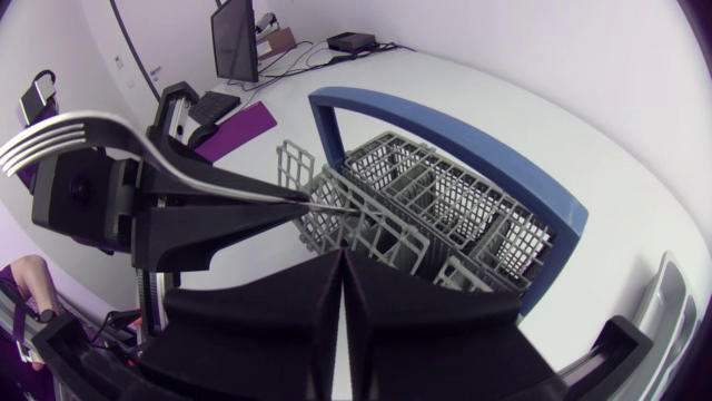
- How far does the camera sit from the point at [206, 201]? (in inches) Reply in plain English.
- Measured from the camera, the point at [206, 201] is 4.2 in away.
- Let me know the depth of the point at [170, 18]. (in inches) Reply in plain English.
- Seen from the camera, the point at [170, 18] lies at a depth of 62.2 in.
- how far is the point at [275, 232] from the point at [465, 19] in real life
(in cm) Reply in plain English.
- The 3D distance between the point at [465, 19] and the point at [275, 232] comes to 71.9 cm.
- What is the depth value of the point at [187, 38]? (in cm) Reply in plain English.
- From where the picture was taken, the point at [187, 38] is about 179.3 cm away.
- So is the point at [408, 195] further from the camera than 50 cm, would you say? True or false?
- false
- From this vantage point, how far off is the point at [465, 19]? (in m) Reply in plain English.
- The depth of the point at [465, 19] is 0.536 m.
